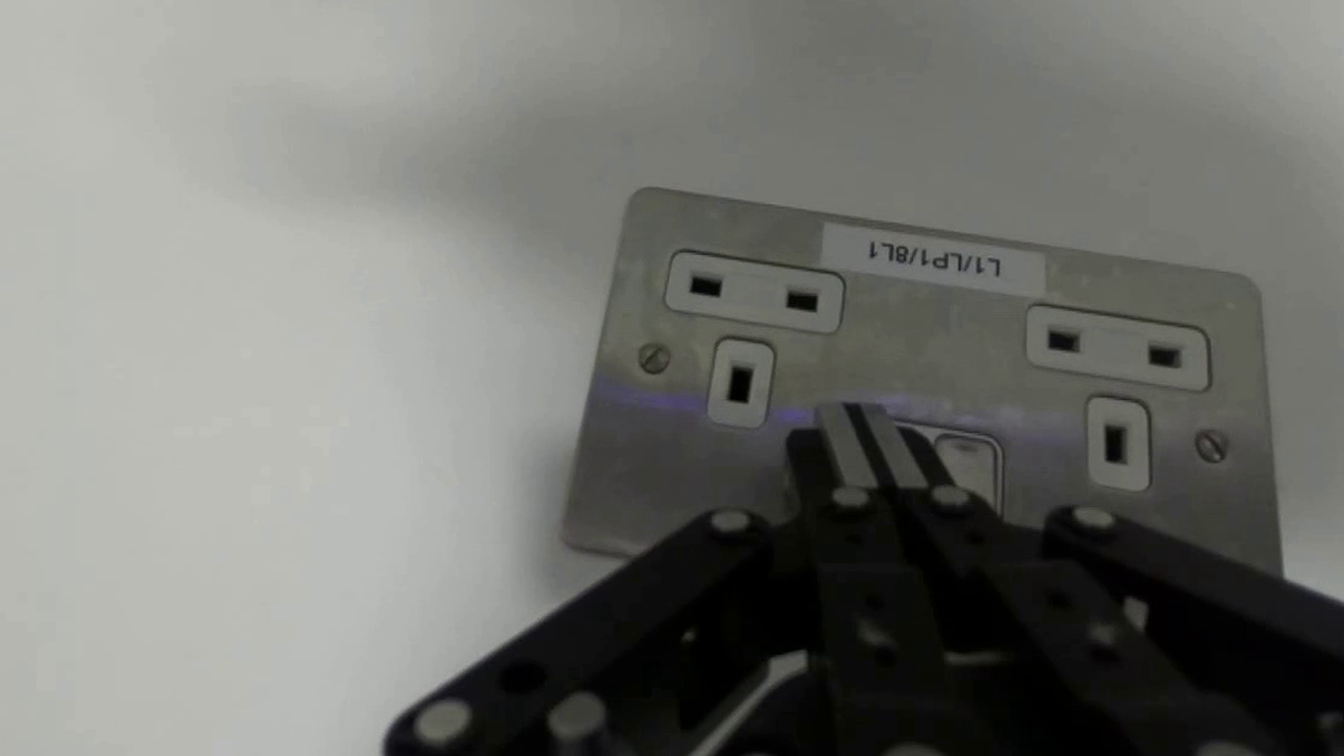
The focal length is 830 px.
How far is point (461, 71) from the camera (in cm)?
21.3
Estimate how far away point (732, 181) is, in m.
0.20
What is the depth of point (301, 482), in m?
0.18
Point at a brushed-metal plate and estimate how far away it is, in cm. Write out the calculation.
Position in the image: (931, 340)
Endpoints: (592, 370), (1269, 391)
Span in pixels = √((1269 - 592)² + (391 - 370)²) = 677 px
True span ≈ 14.8 cm
Distance from the camera = focal length × true span / span in pixels = 830 × 14.8 / 677 = 18.1 cm
